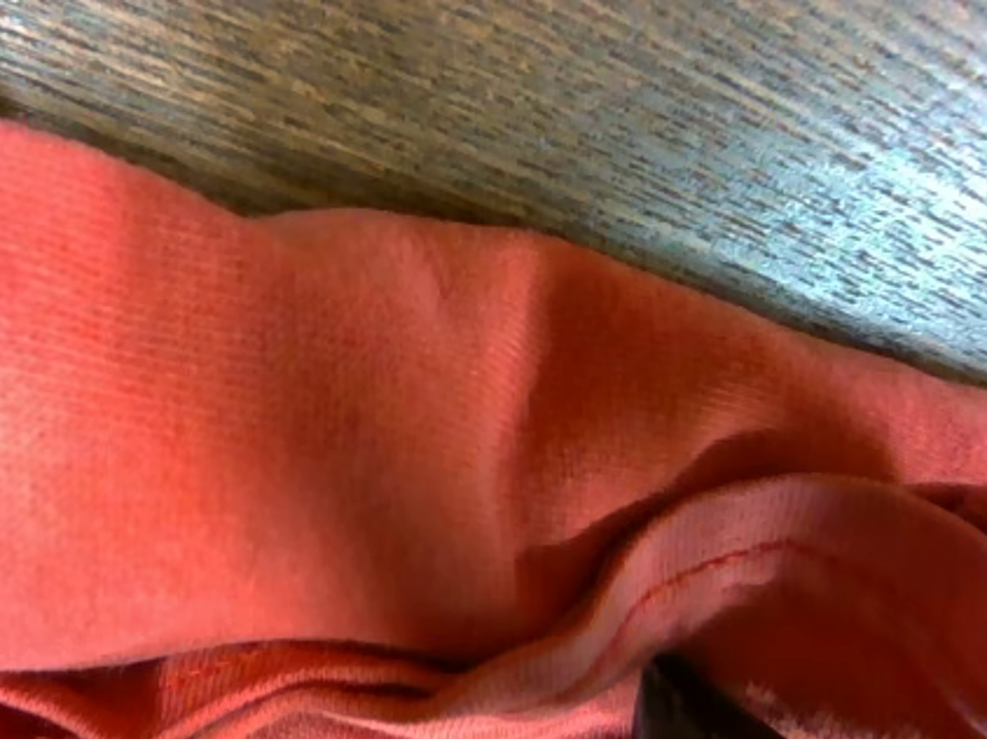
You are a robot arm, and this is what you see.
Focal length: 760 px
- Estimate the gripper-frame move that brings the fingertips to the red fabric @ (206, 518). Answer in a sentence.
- My fingers reach the red fabric once I move 1.6 centimetres to the left, 3.6 centimetres up and 1.6 centimetres back.
